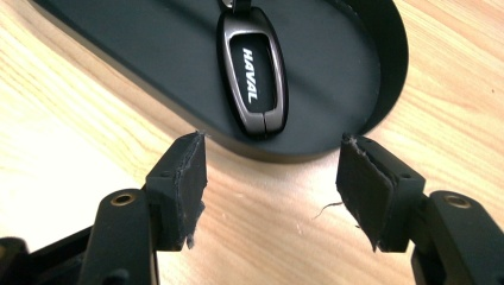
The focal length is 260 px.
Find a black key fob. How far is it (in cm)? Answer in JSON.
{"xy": [251, 59], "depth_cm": 16.8}
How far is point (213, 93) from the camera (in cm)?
17.4
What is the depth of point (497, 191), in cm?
17.8
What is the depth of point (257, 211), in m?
0.157
